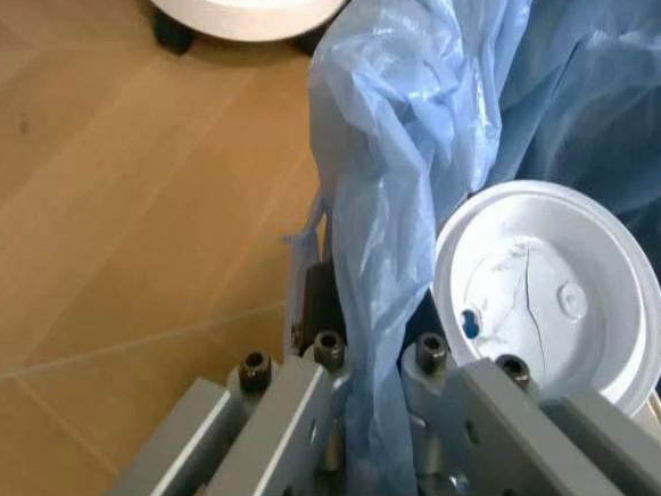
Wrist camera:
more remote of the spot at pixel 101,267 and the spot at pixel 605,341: the spot at pixel 101,267
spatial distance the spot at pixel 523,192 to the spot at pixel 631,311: 0.05 m
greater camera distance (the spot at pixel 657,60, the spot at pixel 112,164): the spot at pixel 112,164
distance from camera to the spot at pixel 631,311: 0.14 m
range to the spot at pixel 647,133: 0.17 m
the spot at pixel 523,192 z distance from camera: 0.16 m
